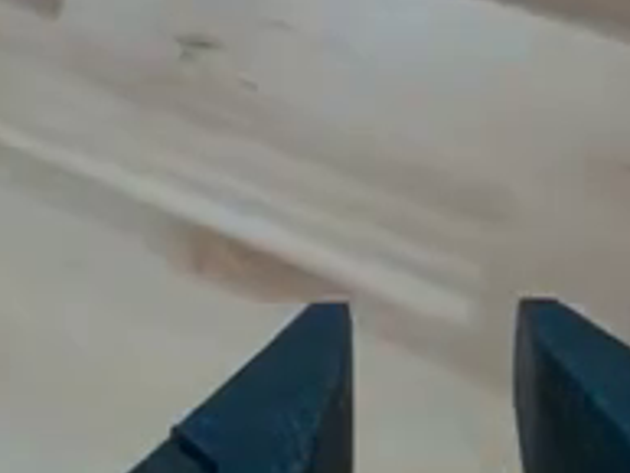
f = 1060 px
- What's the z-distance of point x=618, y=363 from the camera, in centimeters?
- ~8.9 cm
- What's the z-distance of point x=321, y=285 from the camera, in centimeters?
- ~31.1 cm
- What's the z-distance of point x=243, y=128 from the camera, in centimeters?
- ~31.3 cm
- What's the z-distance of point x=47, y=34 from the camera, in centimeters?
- ~33.7 cm
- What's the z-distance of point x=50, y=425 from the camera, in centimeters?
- ~35.7 cm
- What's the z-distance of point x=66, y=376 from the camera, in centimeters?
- ~35.1 cm
